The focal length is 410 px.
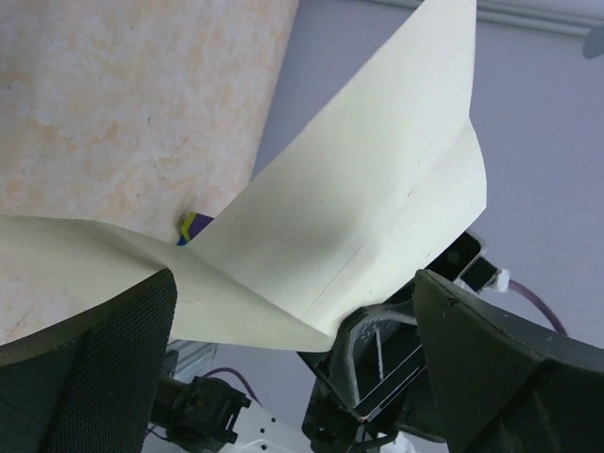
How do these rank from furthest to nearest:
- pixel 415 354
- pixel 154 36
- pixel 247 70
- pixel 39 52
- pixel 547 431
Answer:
pixel 247 70, pixel 154 36, pixel 39 52, pixel 415 354, pixel 547 431

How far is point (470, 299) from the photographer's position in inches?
4.64

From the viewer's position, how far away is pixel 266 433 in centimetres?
52.0

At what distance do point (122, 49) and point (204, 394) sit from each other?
16.15 inches

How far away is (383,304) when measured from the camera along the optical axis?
20.0 cm

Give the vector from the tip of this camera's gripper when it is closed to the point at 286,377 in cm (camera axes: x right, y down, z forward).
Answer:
(-3.0, 29.3, 69.6)

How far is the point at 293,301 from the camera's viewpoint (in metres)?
0.158

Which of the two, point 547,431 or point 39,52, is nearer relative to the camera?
point 547,431

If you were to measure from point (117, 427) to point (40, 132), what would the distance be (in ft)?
0.932

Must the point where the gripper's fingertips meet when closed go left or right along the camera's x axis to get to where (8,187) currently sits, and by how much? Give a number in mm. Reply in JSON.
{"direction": "left", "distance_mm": 211}

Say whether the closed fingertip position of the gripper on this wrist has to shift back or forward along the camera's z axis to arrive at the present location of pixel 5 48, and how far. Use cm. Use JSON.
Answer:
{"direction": "forward", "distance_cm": 11.1}

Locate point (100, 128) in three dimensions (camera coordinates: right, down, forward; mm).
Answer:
(-184, -89, 366)

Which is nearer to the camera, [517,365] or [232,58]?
[517,365]

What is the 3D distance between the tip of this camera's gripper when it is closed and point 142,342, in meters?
0.057

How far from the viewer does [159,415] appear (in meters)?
0.523

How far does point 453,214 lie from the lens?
7.20 inches

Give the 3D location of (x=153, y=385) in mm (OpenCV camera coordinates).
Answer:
(-46, 49, 124)

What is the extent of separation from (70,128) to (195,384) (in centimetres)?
36.0

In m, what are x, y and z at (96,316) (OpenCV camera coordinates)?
(-0.050, 0.022, 0.097)

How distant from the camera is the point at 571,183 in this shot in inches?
30.03

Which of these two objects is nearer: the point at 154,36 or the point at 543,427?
the point at 543,427

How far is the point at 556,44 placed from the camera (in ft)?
2.535

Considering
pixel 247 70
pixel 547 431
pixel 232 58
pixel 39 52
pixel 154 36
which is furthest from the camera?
pixel 247 70

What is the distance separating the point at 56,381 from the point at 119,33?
365 mm

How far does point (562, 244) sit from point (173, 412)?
726 millimetres

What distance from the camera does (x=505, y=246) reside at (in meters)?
0.780
